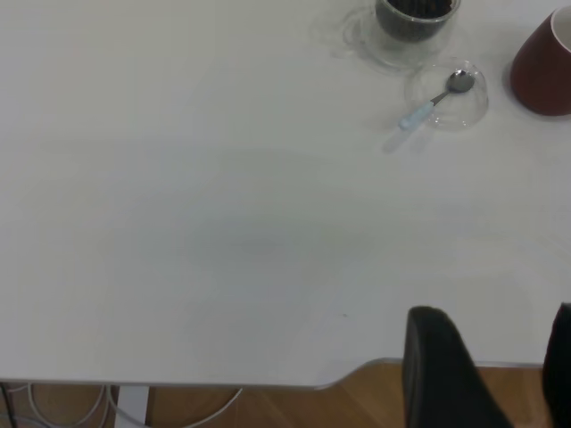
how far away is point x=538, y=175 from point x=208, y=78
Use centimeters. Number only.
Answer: 34.9
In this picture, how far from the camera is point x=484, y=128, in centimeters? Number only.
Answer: 57.2
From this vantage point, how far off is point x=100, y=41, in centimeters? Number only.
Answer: 56.9
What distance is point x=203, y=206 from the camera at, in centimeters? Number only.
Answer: 50.2
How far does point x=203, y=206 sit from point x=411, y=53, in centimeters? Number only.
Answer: 28.5
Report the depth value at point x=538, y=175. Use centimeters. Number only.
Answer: 55.4
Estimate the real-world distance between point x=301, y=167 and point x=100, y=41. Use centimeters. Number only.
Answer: 24.9
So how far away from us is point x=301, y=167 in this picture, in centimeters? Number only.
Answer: 53.1
